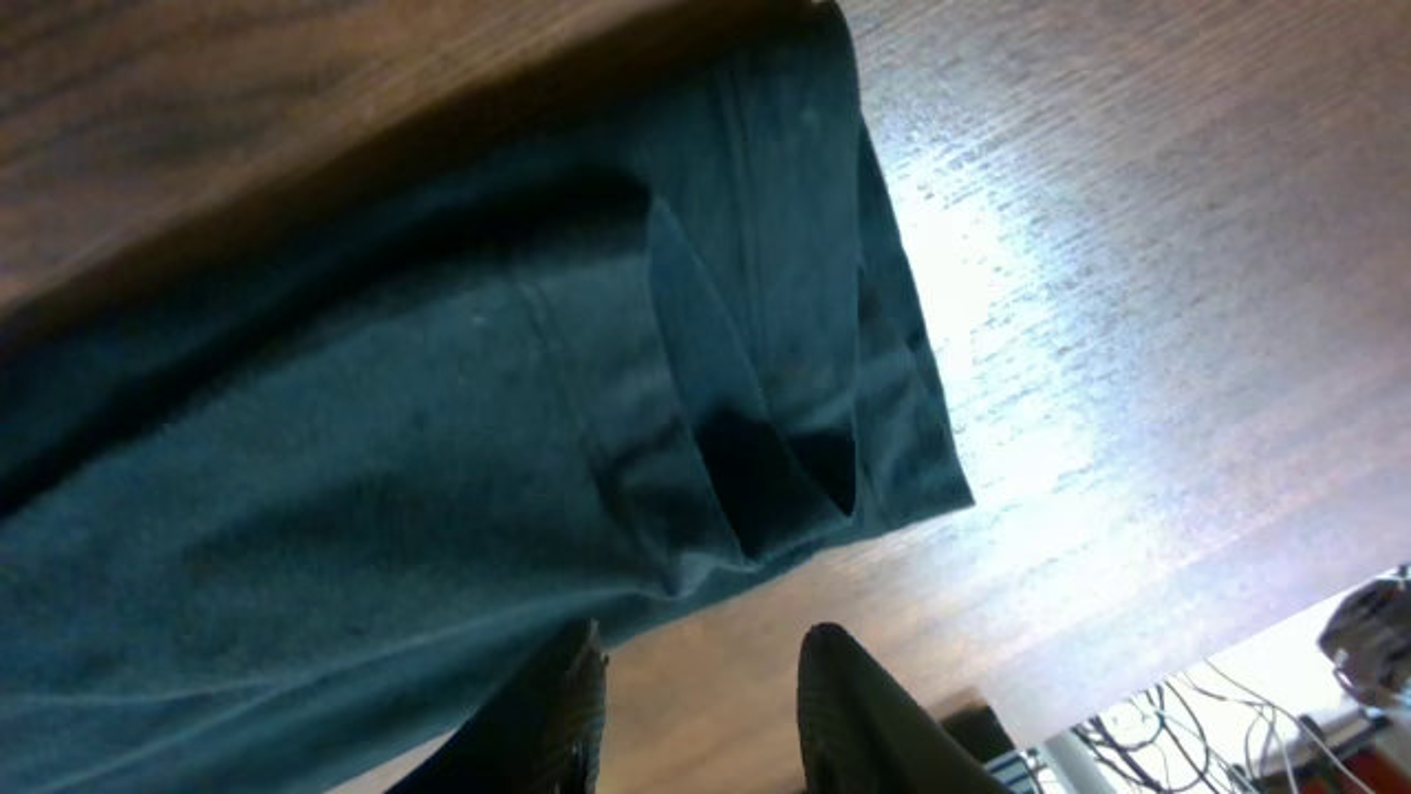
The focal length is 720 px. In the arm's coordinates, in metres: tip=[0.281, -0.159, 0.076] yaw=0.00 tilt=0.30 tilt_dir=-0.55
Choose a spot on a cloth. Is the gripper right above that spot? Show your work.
Cloth: at (552, 395)
Spot straight below the gripper: (614, 372)
Error right in the image ≈ -0.014 m
Error up in the image ≈ -0.005 m
Image right, in the arm's axes = (cos(yaw), sin(yaw)) = (cos(0.00), sin(0.00)) = (1.000, 0.000)
Image up, in the arm's axes = (-sin(yaw), cos(yaw)) = (0.000, 1.000)
Move = error right · image right + error up · image up = -0.014 · (1.000, 0.000) + (-0.005) · (0.000, 1.000) = (-0.014, -0.005) m
Target = tip + move = (0.281, -0.159) + (-0.014, -0.005) = (0.267, -0.164) m
Length of the move = √((-0.014)² + (-0.005)²) = 0.015 m
Lined up (within 0.02 m)? 0.015 < 0.02, so yes
